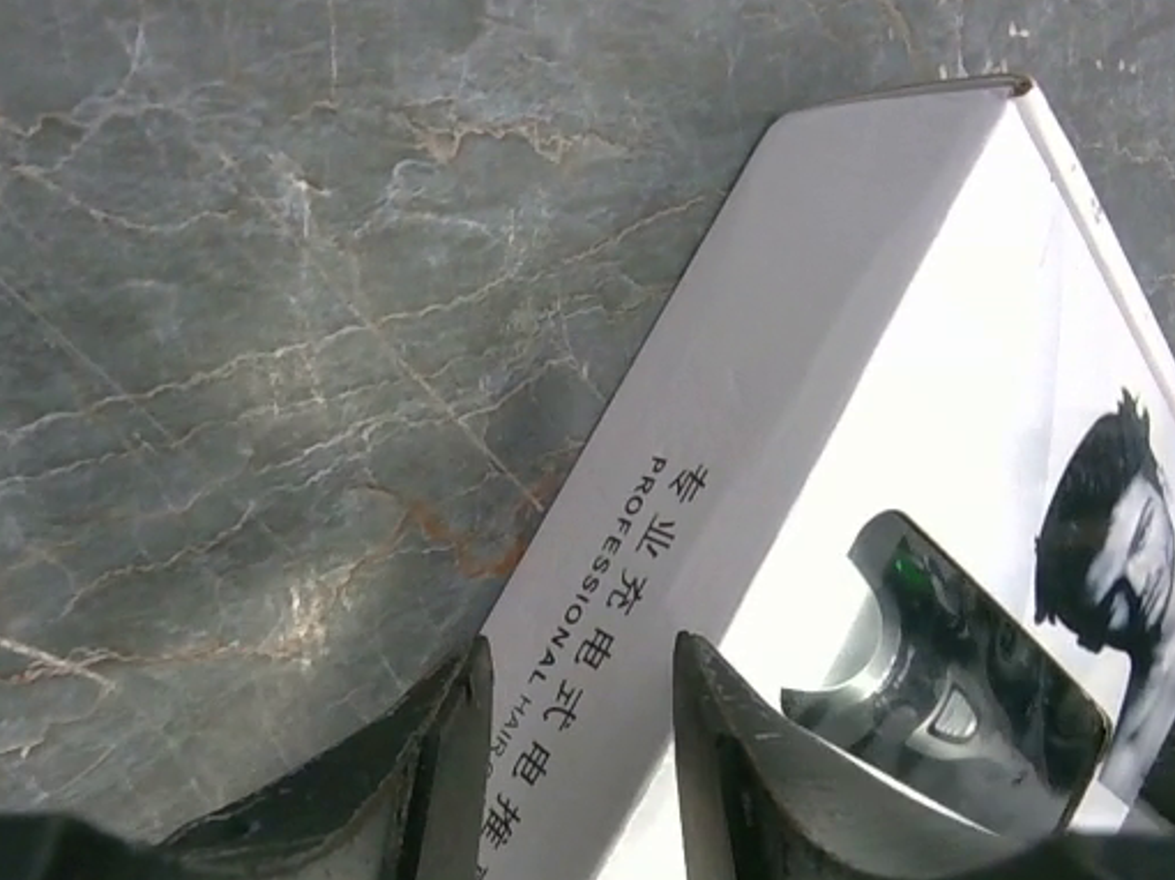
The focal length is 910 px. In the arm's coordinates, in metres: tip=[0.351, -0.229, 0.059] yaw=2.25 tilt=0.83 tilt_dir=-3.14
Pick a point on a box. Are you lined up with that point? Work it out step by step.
Box: pixel (908, 344)
Going straight down, the gripper lands at: (449, 583)
Error right in the image ≈ 0.062 m
Error up in the image ≈ 0.050 m
Image right, in the arm's axes = (cos(yaw), sin(yaw)) = (cos(2.25), sin(2.25)) = (-0.628, 0.778)
Image up, in the arm's axes = (-sin(yaw), cos(yaw)) = (-0.778, -0.628)
Move = error right × image right + error up × image up = 0.062 × (-0.628, 0.778) + 0.050 × (-0.778, -0.628) = (-0.078, 0.017) m
Goal = tip + move = (0.351, -0.229) + (-0.078, 0.017) = (0.273, -0.212) m
Distance to move = √((-0.078)² + 0.017²) = 0.080 m
Lined up (within 0.02 m)? 0.080 ≥ 0.02, so no
